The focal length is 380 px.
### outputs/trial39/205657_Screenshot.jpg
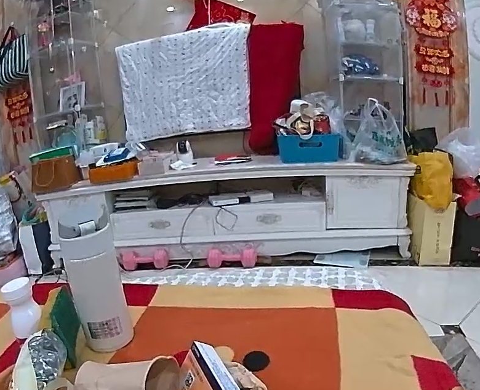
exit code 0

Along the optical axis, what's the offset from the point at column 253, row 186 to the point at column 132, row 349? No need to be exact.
around -1.5 meters
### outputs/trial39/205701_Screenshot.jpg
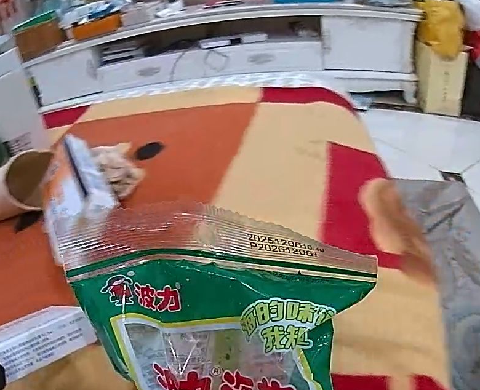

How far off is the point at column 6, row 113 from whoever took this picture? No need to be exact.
around 0.4 meters
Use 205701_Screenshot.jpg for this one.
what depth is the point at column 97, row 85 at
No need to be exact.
around 1.8 meters
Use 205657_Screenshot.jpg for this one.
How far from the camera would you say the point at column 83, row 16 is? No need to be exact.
around 1.9 meters
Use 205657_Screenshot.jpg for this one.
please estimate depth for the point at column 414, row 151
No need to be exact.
around 1.7 meters
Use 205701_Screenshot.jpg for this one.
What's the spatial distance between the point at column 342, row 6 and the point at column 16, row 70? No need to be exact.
around 1.4 meters
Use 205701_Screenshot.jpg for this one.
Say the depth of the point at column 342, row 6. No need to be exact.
around 1.4 meters
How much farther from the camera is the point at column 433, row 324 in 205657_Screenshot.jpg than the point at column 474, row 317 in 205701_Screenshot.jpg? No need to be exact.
0.5 meters
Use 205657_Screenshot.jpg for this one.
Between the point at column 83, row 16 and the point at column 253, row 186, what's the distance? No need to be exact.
around 1.4 meters
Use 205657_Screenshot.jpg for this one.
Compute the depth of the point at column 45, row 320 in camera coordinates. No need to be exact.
around 0.4 meters
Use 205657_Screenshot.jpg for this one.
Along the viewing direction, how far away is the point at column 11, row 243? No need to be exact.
around 1.9 meters
